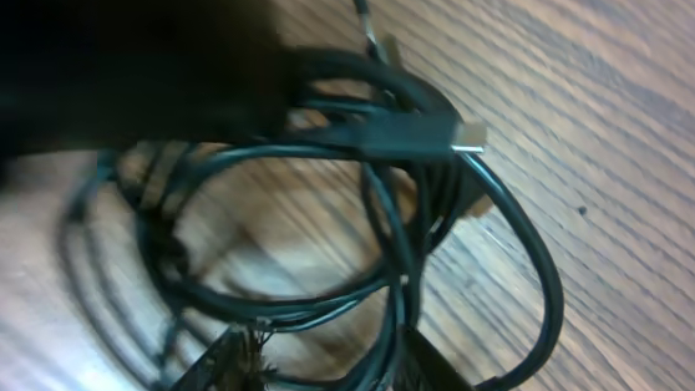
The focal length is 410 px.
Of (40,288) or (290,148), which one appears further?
(40,288)

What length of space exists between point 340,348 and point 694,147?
17.9 cm

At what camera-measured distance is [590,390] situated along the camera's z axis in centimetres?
17.1

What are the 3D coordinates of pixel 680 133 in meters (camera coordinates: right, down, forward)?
(0.148, -0.027, 0.183)

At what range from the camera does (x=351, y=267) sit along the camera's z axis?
0.178 m

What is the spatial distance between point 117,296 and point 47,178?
6.6cm

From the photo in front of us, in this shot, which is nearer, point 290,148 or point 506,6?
point 290,148

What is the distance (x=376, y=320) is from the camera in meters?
0.175

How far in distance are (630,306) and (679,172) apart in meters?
0.063

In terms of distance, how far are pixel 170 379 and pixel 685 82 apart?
265mm

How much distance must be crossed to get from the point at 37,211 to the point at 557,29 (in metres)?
0.257

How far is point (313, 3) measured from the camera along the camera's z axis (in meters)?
0.193

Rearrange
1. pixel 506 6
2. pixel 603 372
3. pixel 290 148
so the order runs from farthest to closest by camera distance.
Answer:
pixel 506 6 → pixel 603 372 → pixel 290 148

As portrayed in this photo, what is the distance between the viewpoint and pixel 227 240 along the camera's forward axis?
180mm

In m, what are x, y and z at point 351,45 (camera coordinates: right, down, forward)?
(0.002, -0.070, 0.190)

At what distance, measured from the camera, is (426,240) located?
0.546 feet

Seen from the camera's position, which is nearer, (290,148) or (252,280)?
(290,148)

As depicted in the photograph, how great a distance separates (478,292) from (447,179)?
0.173 ft

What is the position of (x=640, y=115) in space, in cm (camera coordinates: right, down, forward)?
(13.1, -3.6, 18.5)

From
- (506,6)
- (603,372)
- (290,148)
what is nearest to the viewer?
(290,148)

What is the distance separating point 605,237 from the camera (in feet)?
0.585

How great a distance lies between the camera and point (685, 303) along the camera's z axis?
0.573ft

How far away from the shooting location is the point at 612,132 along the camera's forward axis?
18.4cm
